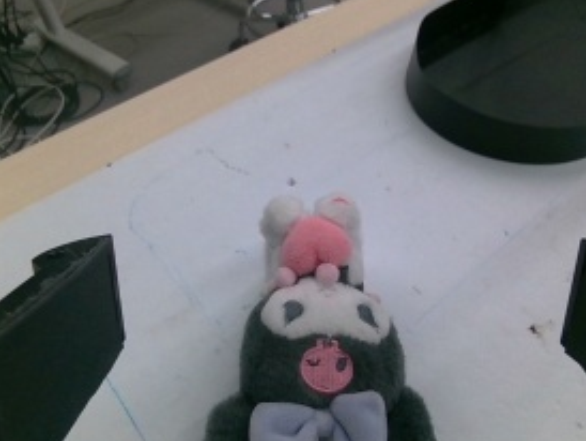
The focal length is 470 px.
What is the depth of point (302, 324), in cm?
17.1
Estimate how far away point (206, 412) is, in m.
0.205
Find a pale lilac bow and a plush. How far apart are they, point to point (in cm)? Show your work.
Pale lilac bow: at (300, 431), depth ≈ 15.6 cm
Plush: at (324, 405), depth ≈ 16.1 cm
Gap in the image plane ≈ 1.1 cm
Depth gap = 16.1 − 15.6 = 0.5 cm
Distance = √(gap in the image plane² + depth gap²) = √(1.1² + 0.5²) = 1.2 cm
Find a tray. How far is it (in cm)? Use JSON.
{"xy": [550, 54], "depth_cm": 36.1}
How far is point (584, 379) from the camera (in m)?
0.205
